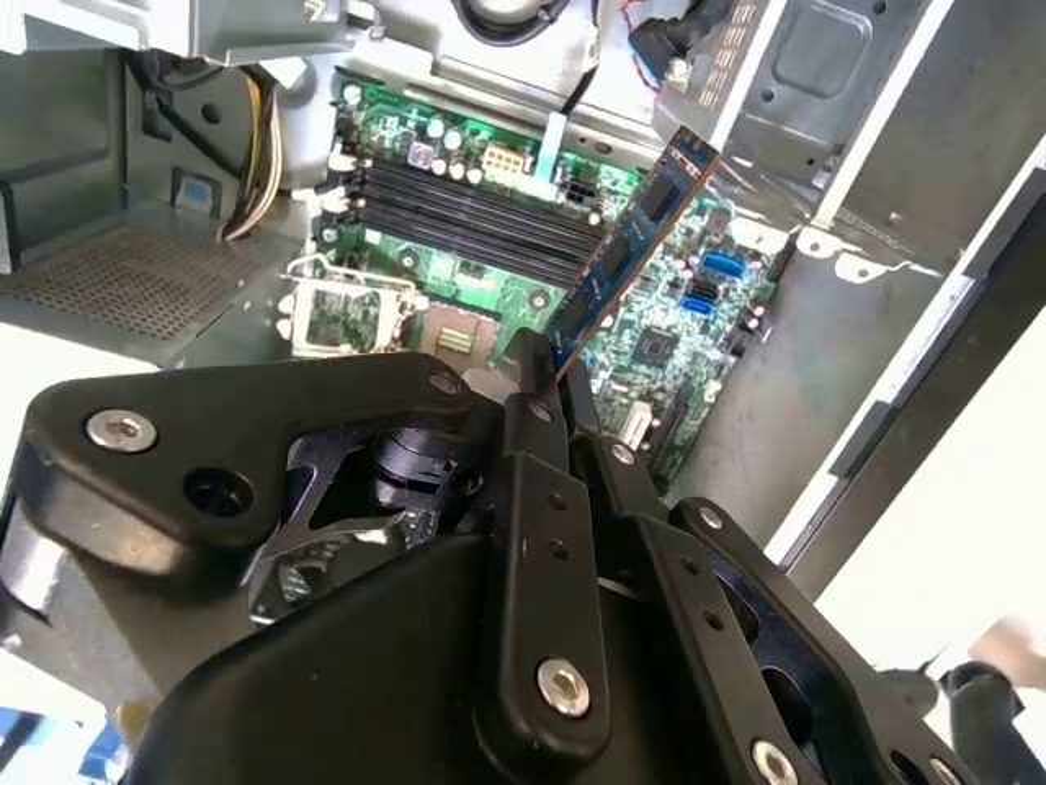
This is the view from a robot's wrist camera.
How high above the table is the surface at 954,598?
0.0 cm

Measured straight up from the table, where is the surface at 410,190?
1.7 cm

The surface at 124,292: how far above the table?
10.3 cm

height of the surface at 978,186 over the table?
11.2 cm

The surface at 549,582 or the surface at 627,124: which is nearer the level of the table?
the surface at 627,124

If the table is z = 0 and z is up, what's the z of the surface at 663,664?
29.8 cm

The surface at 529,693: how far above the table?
31.1 cm

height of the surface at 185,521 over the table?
30.1 cm

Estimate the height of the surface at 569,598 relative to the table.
29.5 cm

